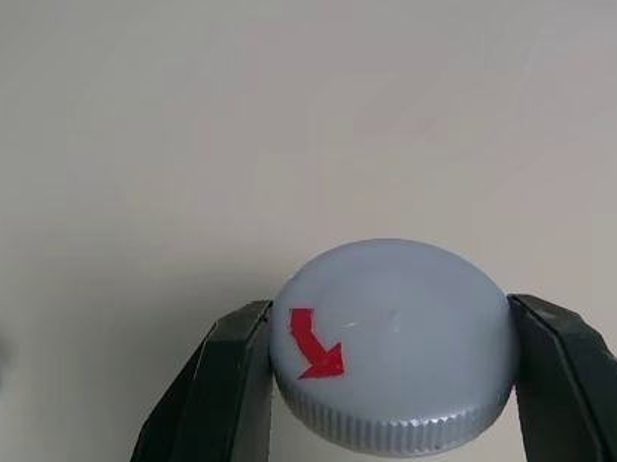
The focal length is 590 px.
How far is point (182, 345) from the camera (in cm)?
22.4
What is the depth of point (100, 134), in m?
0.293
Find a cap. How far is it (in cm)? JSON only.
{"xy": [394, 345], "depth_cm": 11.1}
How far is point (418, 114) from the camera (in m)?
0.306
